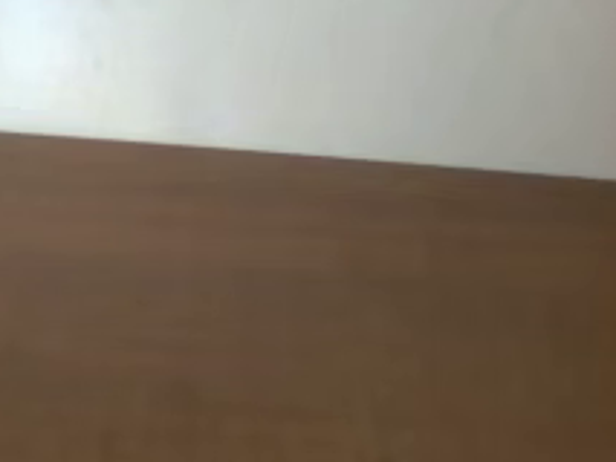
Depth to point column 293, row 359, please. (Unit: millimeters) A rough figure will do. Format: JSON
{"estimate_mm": 427}
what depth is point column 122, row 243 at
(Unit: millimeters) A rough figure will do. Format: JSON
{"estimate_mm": 501}
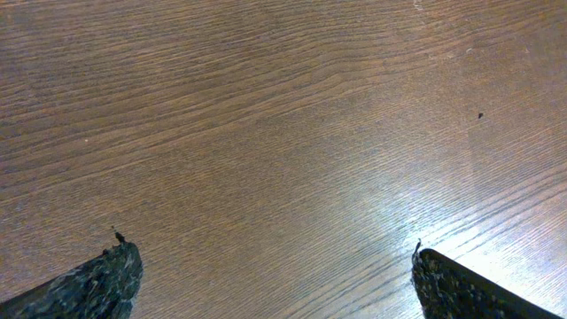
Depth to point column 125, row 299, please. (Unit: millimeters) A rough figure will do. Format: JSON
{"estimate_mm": 86}
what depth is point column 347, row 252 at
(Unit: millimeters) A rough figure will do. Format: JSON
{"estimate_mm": 218}
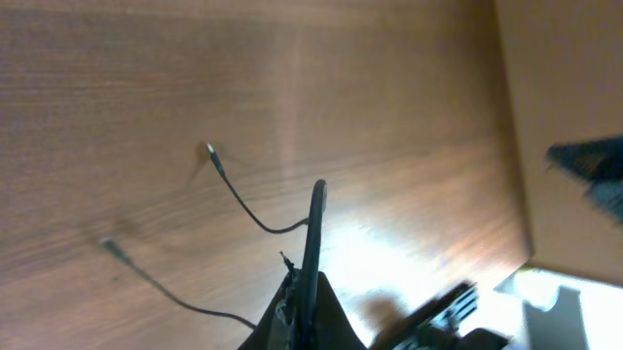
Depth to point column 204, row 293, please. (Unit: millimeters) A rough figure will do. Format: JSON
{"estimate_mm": 421}
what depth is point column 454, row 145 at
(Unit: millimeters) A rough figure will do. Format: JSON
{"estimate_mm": 742}
